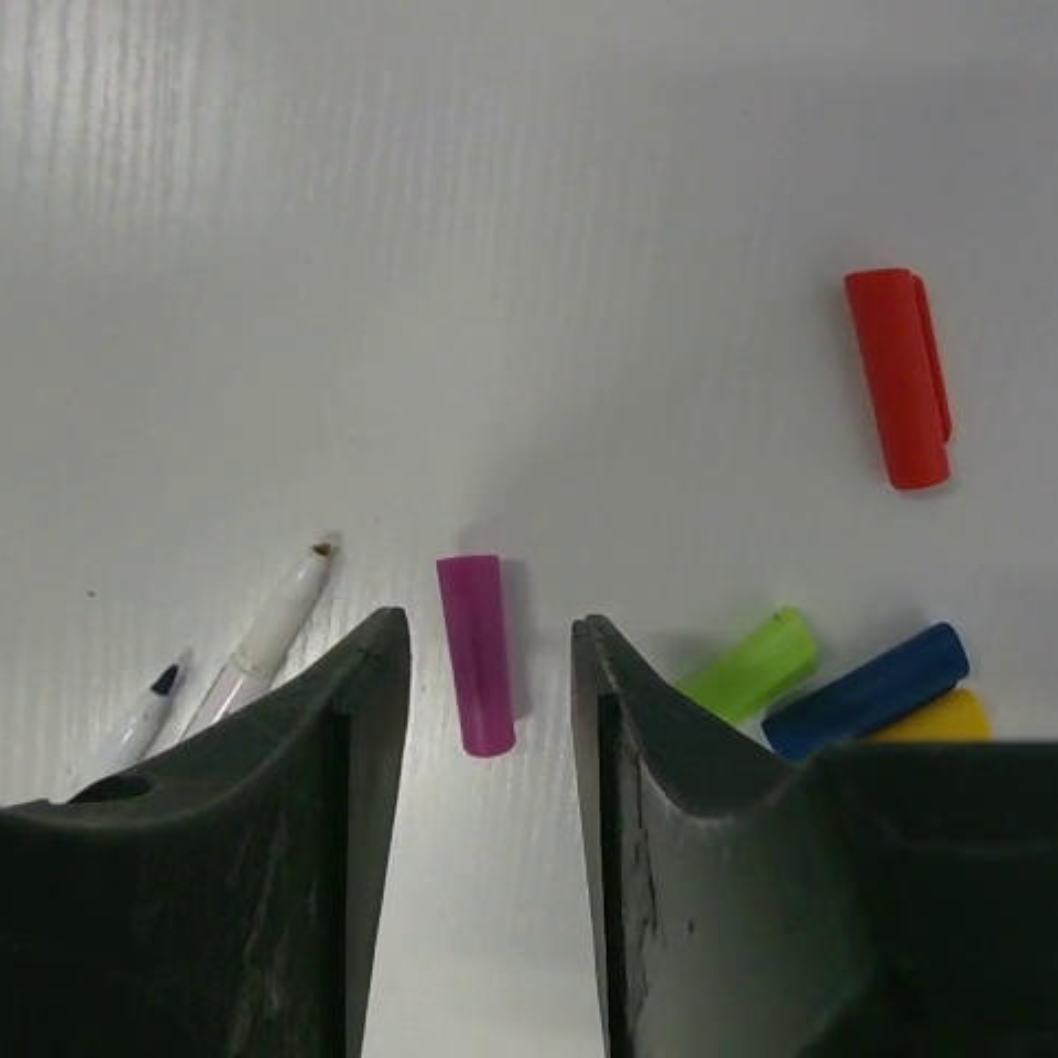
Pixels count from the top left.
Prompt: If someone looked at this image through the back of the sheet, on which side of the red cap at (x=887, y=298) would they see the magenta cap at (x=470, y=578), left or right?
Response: right

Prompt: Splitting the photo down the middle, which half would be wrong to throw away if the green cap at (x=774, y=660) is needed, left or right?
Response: right

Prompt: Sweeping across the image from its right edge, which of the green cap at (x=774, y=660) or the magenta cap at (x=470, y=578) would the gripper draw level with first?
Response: the green cap

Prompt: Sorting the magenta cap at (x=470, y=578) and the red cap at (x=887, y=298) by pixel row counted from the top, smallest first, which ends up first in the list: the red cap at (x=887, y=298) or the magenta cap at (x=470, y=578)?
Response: the red cap

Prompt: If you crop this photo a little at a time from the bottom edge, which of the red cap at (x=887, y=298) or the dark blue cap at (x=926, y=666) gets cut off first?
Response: the dark blue cap

